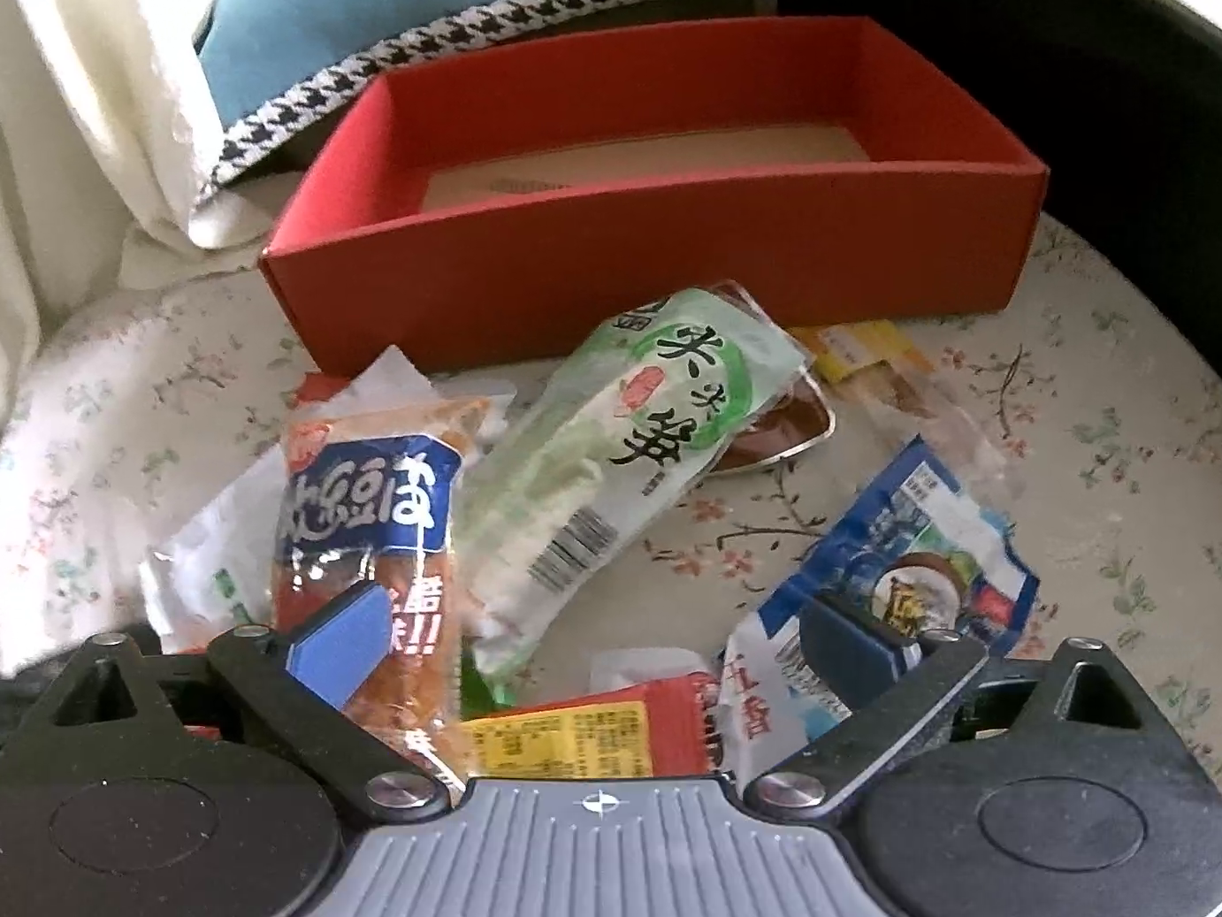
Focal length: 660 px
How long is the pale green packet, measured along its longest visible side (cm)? About 11.6 centimeters
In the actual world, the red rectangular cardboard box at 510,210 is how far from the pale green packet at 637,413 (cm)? About 7.7 centimeters
